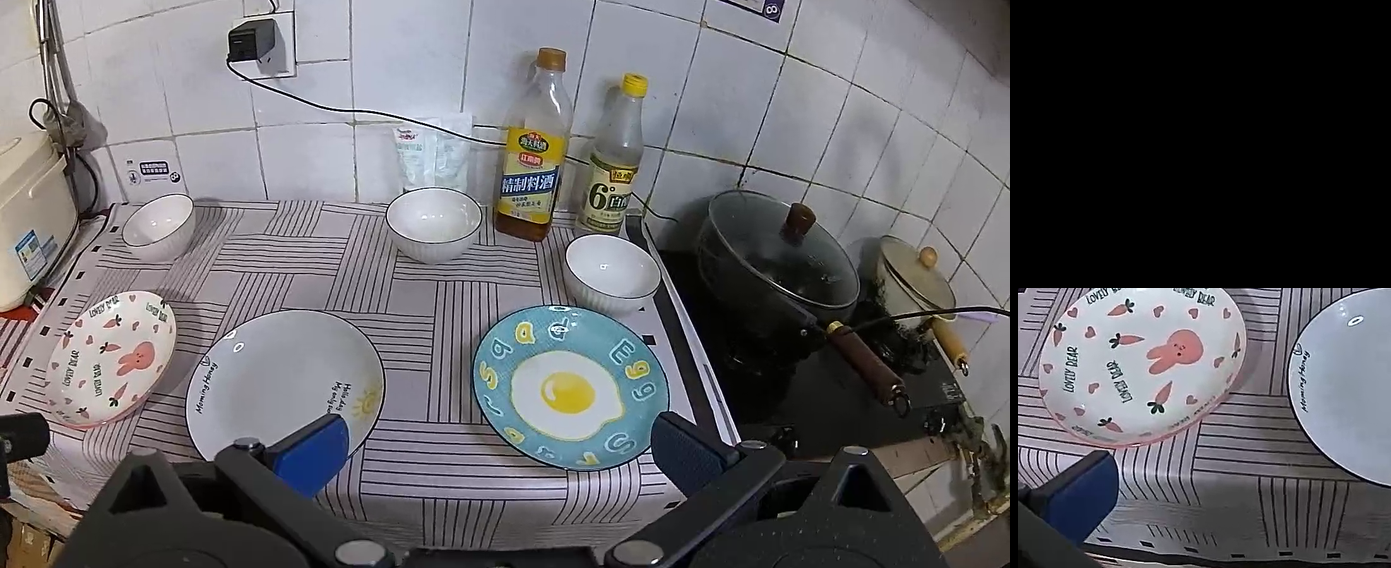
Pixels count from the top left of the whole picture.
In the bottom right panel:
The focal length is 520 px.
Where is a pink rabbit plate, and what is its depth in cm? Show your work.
Location: (1143, 356)
Endpoints: (1041, 397), (1243, 316)
Span in the image = sqrt((1243 - 1041)**2 + (397 - 316)**2) = 218 px
Physical span ~ 19.9 cm
Distance = focal length * physical span / span in the image = 520 * 19.9 / 218 = 47.5 cm
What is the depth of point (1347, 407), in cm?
42.6
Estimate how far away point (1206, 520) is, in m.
0.472
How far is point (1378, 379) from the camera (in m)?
0.442
